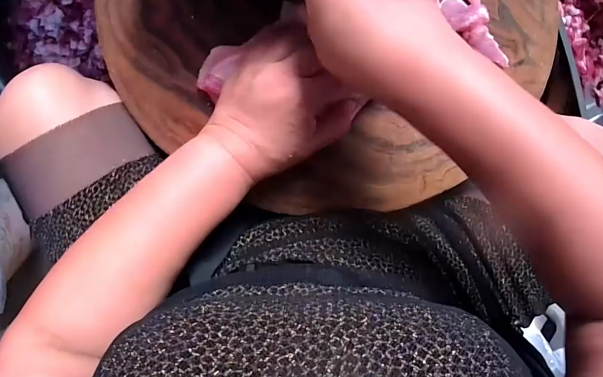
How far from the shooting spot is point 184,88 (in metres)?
0.32

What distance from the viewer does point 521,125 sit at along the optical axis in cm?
17.8

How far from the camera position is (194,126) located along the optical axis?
33.6 cm

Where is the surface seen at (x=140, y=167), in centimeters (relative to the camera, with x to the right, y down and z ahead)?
(-14.3, -2.1, 31.9)

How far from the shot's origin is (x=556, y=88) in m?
0.47

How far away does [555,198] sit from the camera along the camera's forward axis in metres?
0.17

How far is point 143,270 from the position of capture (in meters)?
0.23

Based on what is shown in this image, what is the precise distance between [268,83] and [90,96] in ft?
0.51

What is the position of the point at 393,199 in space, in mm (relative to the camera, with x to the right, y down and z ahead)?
(89, 10, 365)

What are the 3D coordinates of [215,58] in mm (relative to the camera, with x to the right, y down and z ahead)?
(-74, -115, 316)

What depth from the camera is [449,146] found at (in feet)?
0.64

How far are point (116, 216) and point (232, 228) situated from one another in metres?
0.12

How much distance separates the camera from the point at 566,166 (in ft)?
0.55

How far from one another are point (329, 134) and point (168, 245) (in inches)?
6.00

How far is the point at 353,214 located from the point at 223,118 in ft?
0.51

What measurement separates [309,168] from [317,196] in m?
0.03

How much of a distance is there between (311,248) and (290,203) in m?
0.07

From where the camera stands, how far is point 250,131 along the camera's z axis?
0.920ft
